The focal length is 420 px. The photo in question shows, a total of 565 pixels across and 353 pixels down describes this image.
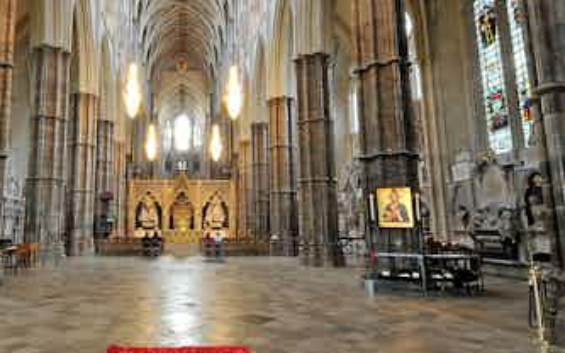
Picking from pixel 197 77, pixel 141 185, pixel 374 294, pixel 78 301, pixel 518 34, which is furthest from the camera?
pixel 197 77

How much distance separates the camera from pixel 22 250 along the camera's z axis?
1166 cm

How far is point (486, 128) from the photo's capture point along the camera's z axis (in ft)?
66.1

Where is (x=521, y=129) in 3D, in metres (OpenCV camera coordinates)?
(8.44, -1.83, 18.43)

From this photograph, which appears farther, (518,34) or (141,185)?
(141,185)

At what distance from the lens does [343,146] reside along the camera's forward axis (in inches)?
1114

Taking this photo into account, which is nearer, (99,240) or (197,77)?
(99,240)

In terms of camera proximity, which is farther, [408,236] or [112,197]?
[112,197]

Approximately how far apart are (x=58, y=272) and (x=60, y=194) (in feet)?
13.7

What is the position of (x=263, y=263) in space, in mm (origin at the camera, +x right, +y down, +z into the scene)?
(-941, 3304, 16412)

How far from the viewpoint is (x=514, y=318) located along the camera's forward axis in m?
7.60

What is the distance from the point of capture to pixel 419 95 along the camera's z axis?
2225 centimetres

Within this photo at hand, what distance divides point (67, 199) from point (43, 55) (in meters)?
7.54

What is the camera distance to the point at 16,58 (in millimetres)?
22156

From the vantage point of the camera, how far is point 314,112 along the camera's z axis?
16.7m

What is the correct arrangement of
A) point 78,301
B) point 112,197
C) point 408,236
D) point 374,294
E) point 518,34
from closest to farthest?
1. point 78,301
2. point 374,294
3. point 408,236
4. point 518,34
5. point 112,197

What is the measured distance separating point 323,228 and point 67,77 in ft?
38.0

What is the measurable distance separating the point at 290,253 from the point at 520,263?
949cm

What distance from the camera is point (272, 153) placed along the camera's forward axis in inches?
884

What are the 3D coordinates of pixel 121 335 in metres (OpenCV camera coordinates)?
(-2.06, 2.01, 5.03)

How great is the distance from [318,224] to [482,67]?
10.6 m

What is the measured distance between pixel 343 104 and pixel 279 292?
2137 centimetres

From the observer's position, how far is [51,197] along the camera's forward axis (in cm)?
1411
